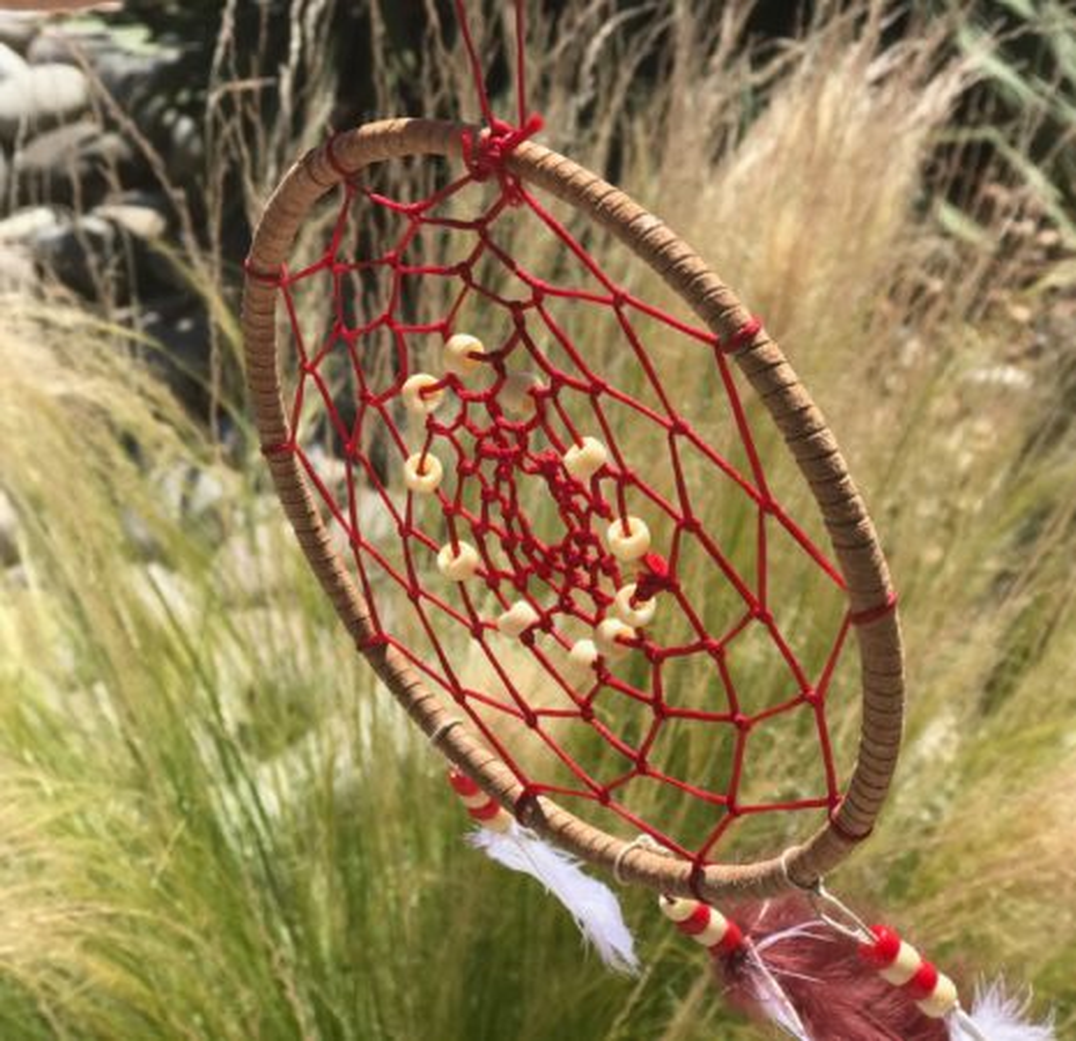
need width of the knot in red string at (498, 151)
A rough figure will do.

14 millimetres

How long is the suede-wrapped hoop at (764, 385) in actual size?
A: 270 millimetres
B: 164 millimetres

B

What's the distance from my viewpoint to the white feather at (565, 889)?
A: 584 millimetres
B: 273 millimetres
C: 128 millimetres
D: 1247 millimetres

A

